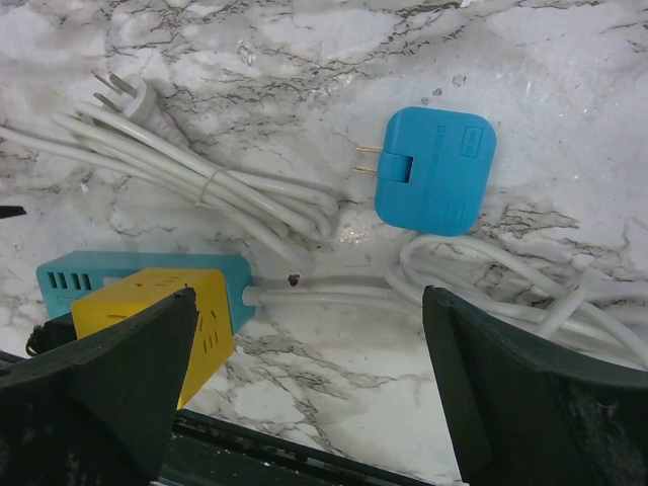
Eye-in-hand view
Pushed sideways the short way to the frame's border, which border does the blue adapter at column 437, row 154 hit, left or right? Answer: Right
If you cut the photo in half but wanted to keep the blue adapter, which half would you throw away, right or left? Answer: Left
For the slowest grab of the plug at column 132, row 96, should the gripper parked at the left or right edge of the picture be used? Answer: Right
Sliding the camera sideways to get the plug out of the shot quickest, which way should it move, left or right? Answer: Right
